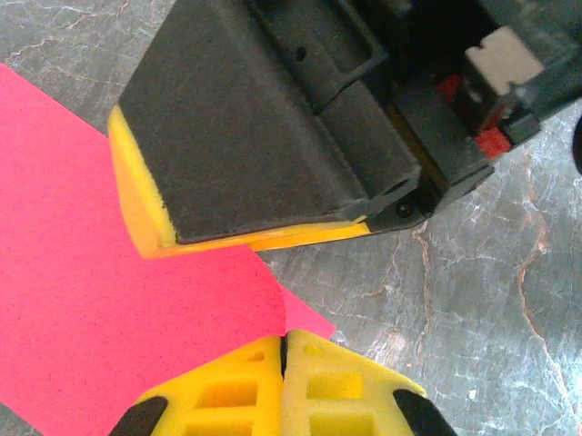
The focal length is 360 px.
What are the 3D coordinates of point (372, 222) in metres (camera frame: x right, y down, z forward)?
(0.029, 0.001, 0.120)

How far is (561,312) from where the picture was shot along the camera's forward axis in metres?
0.199

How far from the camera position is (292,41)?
0.069 meters

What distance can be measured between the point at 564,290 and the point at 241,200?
0.222 meters

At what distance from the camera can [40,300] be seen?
13.9cm

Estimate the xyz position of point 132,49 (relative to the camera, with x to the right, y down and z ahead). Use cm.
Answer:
(-7.8, -8.6, 18.0)

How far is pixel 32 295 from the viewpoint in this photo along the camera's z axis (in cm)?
13.9

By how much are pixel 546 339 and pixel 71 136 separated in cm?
26.1

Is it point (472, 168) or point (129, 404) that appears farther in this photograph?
point (129, 404)

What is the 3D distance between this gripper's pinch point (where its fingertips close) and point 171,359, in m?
0.074

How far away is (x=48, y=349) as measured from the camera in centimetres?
13.5

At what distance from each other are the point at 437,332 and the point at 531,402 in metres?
0.060

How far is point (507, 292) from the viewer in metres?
0.194

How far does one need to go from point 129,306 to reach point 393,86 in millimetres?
130

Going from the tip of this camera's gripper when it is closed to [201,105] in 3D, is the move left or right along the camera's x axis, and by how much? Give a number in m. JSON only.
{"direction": "left", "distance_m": 0.018}

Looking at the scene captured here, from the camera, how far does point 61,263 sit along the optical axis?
145 mm

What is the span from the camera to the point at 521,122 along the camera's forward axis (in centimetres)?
7.2

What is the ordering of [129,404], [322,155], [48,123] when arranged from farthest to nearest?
[48,123] → [129,404] → [322,155]

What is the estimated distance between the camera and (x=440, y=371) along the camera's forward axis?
0.171m

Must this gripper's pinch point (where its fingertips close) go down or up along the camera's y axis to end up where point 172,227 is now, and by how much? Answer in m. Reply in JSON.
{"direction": "up", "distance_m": 0.033}

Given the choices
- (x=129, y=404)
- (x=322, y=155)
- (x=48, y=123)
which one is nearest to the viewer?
(x=322, y=155)

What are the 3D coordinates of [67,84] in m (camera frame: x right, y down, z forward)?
(-0.103, -0.063, 0.167)

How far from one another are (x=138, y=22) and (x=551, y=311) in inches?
10.76

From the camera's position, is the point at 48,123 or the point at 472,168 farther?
the point at 48,123

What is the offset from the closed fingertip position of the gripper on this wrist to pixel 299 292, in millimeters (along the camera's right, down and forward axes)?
(5, -1, 72)

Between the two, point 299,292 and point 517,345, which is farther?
point 517,345

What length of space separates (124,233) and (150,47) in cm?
9.9
